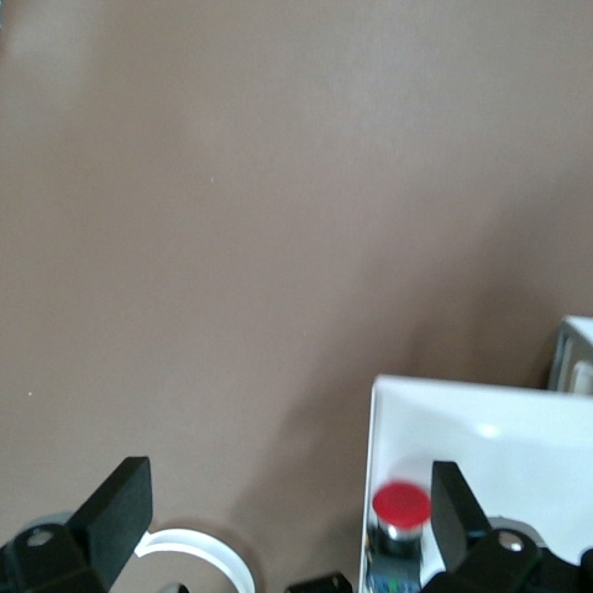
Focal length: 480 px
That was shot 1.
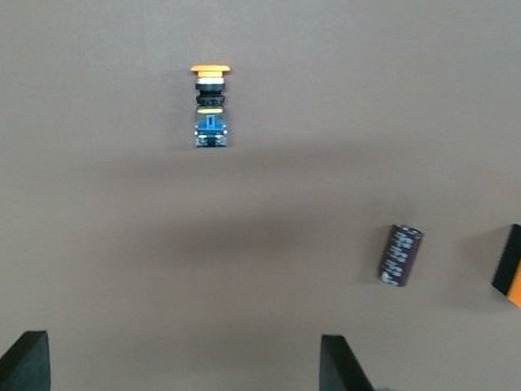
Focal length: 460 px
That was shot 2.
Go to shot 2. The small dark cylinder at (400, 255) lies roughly 38.7 cm from the fingertips.
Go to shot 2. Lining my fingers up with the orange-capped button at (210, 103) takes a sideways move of 0.5 cm to the right.
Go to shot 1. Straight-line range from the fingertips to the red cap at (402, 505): 15.1 cm.
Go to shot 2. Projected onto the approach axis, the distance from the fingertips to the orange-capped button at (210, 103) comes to 30.1 cm.
